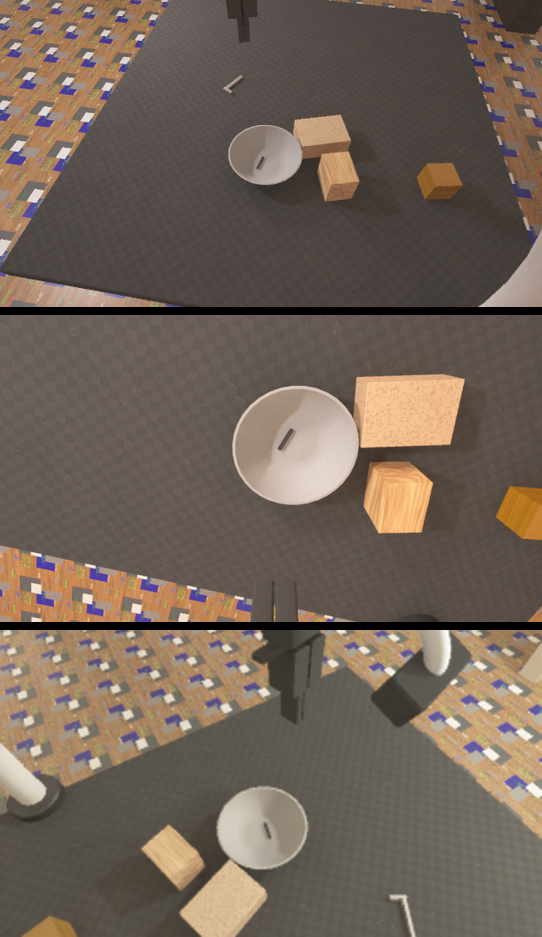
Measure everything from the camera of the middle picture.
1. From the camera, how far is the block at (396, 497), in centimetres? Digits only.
34.2
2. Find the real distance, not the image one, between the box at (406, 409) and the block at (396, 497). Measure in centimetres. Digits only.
9.6
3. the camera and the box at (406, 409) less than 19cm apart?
no
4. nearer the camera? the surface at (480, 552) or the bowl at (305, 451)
bowl at (305, 451)
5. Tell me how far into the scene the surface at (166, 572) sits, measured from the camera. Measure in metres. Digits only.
0.462
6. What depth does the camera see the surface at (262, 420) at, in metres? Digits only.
0.358
